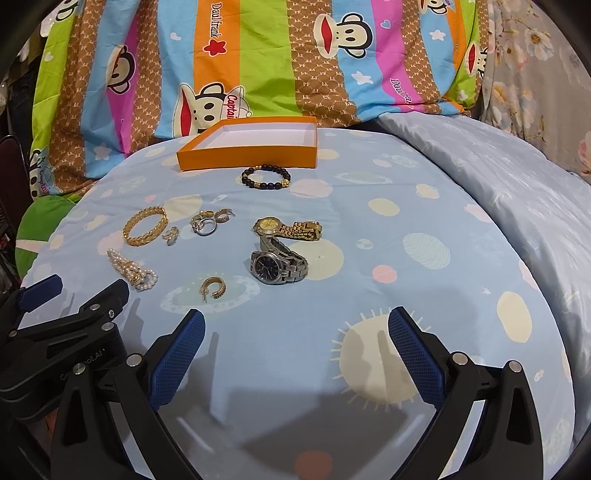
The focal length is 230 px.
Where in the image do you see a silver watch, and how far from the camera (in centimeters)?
[279, 264], 15.6 centimeters

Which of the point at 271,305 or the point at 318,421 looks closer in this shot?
the point at 318,421

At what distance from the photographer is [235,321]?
5.54 inches

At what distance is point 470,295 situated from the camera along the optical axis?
0.484 feet

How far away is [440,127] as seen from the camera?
0.43 metres

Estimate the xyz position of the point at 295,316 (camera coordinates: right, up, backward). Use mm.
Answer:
(-1, -44, -144)

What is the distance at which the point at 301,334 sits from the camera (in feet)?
0.44

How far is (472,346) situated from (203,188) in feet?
1.04

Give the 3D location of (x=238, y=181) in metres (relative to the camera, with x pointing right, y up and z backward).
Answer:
(-0.073, 0.084, -0.272)

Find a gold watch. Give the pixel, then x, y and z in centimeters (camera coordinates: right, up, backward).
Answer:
(288, 228), at (-0.7, 1.8, -20.2)

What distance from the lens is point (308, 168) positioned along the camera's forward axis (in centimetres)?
29.7

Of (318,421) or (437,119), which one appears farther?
(437,119)

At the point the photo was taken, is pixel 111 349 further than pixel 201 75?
No

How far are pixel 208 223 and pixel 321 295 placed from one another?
133 millimetres

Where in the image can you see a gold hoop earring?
[213, 288]

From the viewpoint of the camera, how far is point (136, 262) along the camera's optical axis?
6.94 inches

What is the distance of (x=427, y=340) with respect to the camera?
7.7cm

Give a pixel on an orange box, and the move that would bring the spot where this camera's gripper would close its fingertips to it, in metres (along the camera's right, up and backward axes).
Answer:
[251,147], offset (-0.062, 0.171, -0.152)

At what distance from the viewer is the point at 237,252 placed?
18.5cm

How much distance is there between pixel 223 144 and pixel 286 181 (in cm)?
21.1

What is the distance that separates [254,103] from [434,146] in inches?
17.82

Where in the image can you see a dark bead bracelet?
[265, 178]

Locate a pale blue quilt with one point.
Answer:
[517,192]
